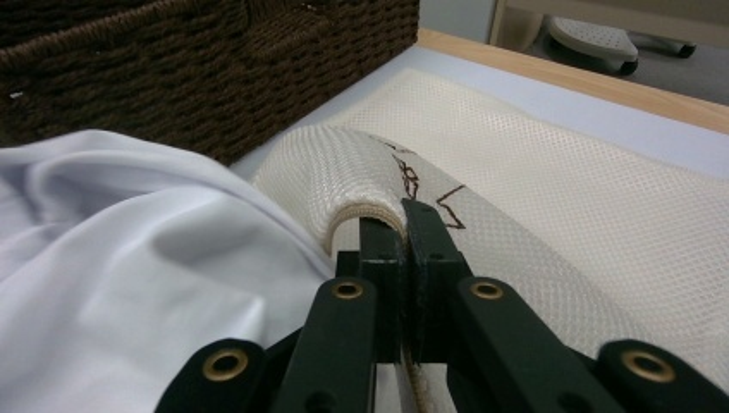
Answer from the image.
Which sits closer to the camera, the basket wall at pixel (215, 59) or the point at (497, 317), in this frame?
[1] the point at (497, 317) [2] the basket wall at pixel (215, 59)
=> [1]
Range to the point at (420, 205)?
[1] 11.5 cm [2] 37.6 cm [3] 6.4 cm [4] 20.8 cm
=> [1]
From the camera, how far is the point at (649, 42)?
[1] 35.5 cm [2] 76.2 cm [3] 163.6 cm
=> [3]
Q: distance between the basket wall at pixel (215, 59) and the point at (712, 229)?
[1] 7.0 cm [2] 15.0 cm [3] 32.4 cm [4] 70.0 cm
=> [3]
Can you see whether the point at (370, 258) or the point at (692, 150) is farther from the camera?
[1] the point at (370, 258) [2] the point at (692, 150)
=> [2]
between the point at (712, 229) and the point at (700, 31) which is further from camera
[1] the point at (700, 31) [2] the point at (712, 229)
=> [1]
